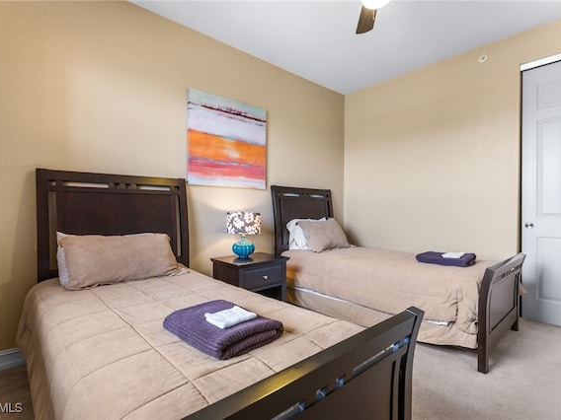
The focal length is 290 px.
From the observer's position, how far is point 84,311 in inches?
54.7

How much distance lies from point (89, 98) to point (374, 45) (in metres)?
2.87

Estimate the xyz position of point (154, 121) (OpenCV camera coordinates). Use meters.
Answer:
(-1.15, -0.81, 2.64)

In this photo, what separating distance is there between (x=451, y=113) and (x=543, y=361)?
8.65ft

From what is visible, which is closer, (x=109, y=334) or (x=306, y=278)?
(x=109, y=334)

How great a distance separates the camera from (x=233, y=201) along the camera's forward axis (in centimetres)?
323

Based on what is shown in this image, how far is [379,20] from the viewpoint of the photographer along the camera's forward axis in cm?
280

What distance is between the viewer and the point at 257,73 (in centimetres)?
345

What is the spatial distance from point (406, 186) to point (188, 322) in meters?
3.53

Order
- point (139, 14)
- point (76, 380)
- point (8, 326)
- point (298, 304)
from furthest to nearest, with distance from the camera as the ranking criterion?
point (298, 304) → point (139, 14) → point (8, 326) → point (76, 380)

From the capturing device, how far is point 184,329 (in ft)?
3.68

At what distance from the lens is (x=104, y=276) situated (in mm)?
1860

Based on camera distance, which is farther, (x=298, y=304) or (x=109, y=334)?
(x=298, y=304)

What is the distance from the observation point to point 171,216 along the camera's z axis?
266 centimetres

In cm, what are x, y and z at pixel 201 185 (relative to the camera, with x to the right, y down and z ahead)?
(-80, -25, 297)

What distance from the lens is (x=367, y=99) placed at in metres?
4.35

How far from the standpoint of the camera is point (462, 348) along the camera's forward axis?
243 centimetres

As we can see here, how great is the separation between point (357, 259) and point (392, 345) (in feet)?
6.18

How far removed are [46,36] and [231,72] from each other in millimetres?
1635

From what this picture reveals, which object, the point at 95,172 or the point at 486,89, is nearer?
the point at 95,172

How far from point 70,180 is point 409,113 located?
3871 millimetres

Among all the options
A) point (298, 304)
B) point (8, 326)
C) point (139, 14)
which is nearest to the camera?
point (8, 326)

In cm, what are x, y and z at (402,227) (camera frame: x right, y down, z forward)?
(162, 23, 397)
